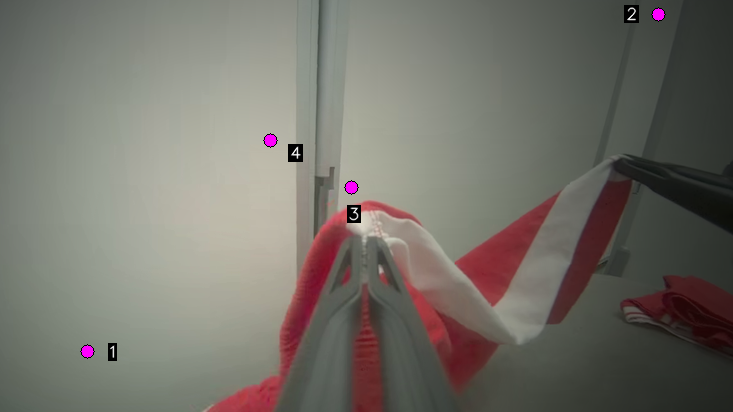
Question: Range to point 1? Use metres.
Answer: ~0.332 m

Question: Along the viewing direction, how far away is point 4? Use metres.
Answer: ~0.408 m

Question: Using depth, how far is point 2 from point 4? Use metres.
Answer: ~1.203 m

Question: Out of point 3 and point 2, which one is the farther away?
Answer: point 2

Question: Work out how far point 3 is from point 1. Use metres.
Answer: ~0.394 m

